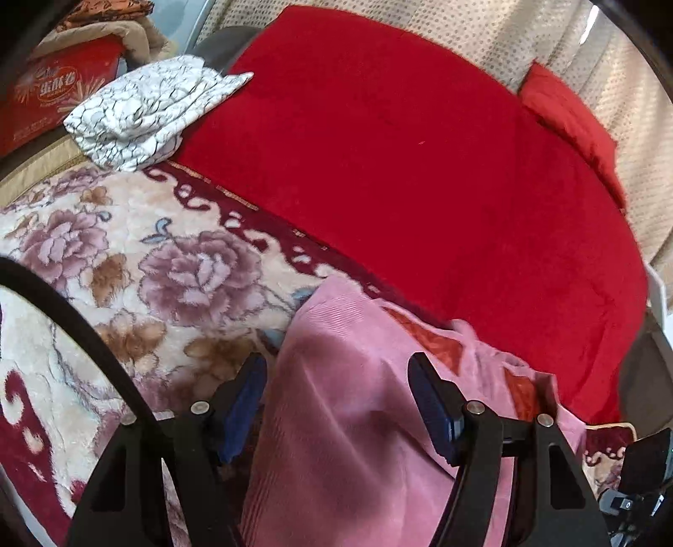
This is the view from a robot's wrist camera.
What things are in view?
Flowered blanket, pink garment, red cushions, patterned cloth, red box, curtain, black gripper
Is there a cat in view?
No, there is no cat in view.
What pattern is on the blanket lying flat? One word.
Floral
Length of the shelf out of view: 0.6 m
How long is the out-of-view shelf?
The out-of-view shelf is 0.6 m long.
how far is the surface at 506,247 from the floral plush blanket at 139,269 in real life
Report lengths in inches. Number only.
20.7
